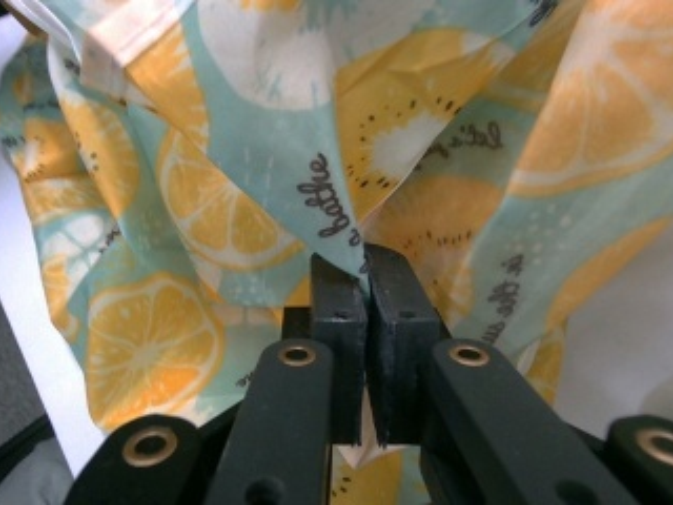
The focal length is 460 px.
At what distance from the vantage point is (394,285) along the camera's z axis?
0.287 ft

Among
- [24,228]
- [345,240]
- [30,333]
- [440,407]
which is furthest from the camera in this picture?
[24,228]

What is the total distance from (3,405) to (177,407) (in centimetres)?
98.6

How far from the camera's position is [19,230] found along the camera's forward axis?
17.3cm

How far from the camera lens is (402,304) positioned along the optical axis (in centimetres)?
8.1

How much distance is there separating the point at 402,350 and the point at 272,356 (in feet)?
0.072

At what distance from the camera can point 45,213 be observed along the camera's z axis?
15.7cm

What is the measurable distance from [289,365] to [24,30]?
12.26 inches

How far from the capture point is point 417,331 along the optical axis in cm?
7.6

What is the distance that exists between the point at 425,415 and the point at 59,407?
0.372ft

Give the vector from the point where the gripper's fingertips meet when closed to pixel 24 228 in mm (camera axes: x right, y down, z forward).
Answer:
(-126, -16, 60)

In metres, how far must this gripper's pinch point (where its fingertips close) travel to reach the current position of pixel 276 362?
0.047

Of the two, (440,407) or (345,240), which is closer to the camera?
(440,407)

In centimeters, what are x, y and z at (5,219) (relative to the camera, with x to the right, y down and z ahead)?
(-13.4, -1.3, 17.7)

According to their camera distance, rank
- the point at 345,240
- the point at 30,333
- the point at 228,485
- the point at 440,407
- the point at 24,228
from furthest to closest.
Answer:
1. the point at 24,228
2. the point at 30,333
3. the point at 345,240
4. the point at 440,407
5. the point at 228,485

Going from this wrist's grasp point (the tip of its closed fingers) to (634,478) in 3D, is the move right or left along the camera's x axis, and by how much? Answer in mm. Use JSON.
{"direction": "right", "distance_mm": 32}

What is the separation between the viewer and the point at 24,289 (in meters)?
0.156

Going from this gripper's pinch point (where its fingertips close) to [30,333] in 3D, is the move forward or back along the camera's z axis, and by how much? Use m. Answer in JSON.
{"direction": "forward", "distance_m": 0.033}

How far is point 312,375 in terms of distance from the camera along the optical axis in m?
0.065

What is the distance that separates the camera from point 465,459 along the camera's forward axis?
59mm

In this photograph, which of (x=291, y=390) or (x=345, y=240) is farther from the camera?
(x=345, y=240)

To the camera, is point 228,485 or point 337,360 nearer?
point 228,485

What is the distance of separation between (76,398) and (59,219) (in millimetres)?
62

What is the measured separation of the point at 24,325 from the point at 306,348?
12.6 cm

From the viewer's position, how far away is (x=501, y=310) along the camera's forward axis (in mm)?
94

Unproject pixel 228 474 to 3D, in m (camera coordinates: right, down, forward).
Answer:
(-0.012, 0.024, 0.048)

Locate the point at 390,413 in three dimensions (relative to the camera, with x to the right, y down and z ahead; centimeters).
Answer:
(0.9, 2.8, 8.0)
